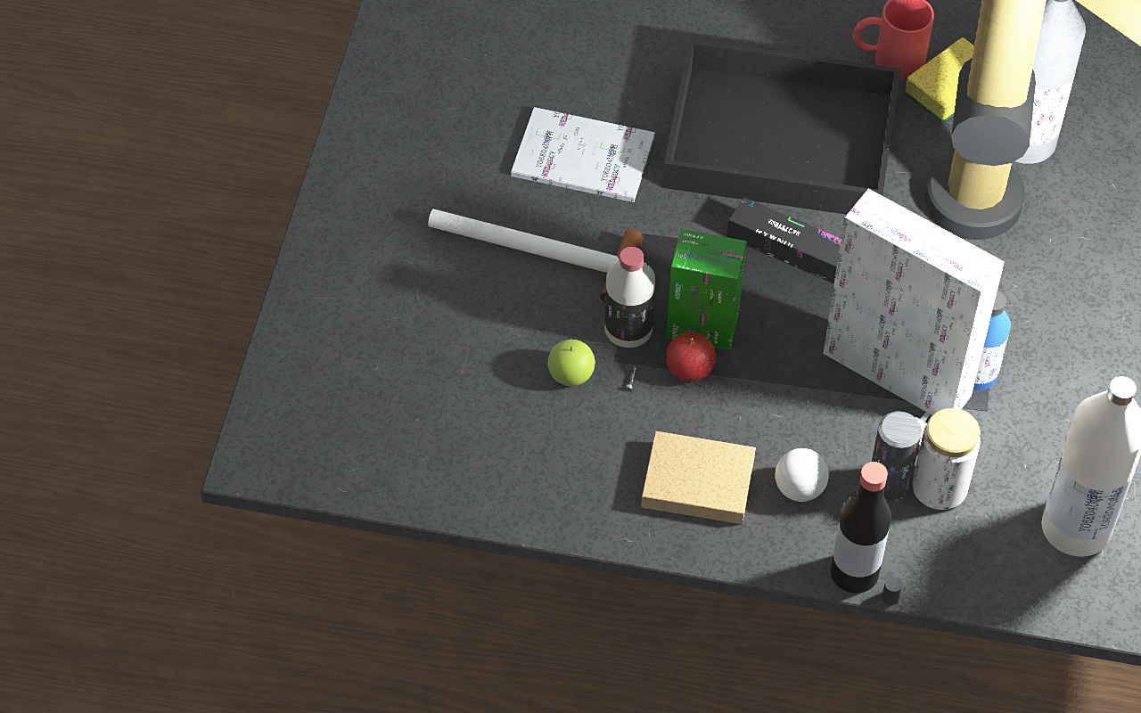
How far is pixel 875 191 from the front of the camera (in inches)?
134.70

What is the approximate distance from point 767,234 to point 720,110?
0.256 m

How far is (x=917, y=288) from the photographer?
3104 mm

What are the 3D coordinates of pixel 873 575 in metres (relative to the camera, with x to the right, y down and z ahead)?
(0.369, 0.267, 3.106)

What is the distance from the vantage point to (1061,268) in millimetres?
3416

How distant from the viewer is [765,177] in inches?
135.16

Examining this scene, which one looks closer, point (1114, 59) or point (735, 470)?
point (735, 470)

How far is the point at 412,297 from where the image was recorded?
3.381 m

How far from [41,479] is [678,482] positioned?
1.286 m

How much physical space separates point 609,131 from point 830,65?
324 mm

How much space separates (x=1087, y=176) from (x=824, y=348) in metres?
0.484

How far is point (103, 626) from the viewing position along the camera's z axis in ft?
12.729

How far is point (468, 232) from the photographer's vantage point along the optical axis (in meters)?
3.420

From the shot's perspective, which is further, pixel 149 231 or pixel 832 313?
pixel 149 231

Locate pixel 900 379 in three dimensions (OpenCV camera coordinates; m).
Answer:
(0.423, 0.029, 3.265)

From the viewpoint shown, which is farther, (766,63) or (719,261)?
(766,63)

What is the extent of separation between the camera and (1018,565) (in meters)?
3.155
